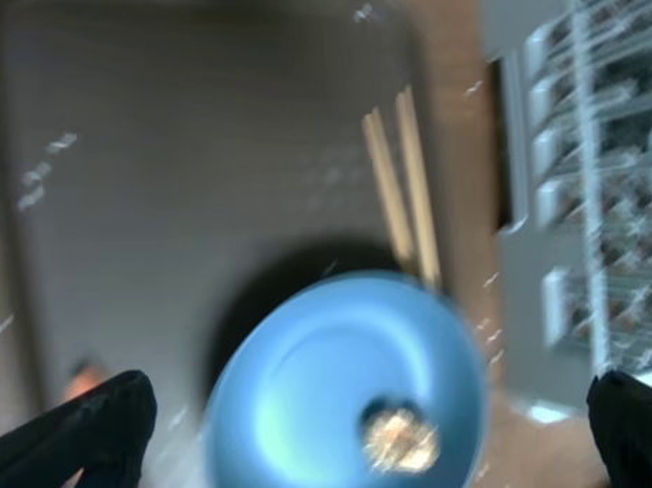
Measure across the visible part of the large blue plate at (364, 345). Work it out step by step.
True span ≈ 19.1 cm
Edges: (219, 380), (483, 380)
Apparent span = 483 - 219 = 264 px
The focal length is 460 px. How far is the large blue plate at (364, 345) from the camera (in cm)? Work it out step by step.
Distance = focal length × true span / apparent span = 460 × 19.1 / 264 = 33.3 cm
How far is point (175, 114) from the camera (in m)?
0.306
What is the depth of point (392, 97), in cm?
37.2
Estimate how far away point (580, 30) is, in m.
0.324
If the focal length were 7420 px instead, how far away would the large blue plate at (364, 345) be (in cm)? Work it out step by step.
Distance = focal length × true span / apparent span = 7420 × 19.1 / 264 = 536.8 cm
